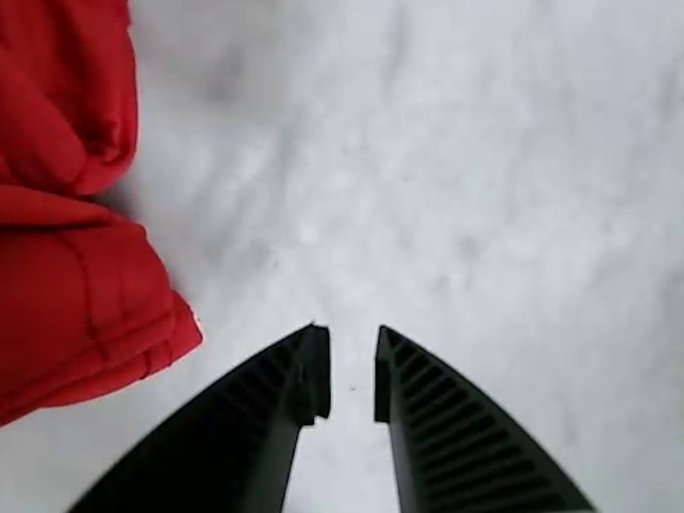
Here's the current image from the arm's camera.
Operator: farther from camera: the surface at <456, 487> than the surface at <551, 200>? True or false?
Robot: false
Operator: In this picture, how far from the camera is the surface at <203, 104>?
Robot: roughly 13.6 cm
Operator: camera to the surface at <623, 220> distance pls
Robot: roughly 15.1 cm
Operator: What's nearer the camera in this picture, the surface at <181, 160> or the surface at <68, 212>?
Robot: the surface at <68, 212>
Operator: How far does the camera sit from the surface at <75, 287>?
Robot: roughly 12.0 cm
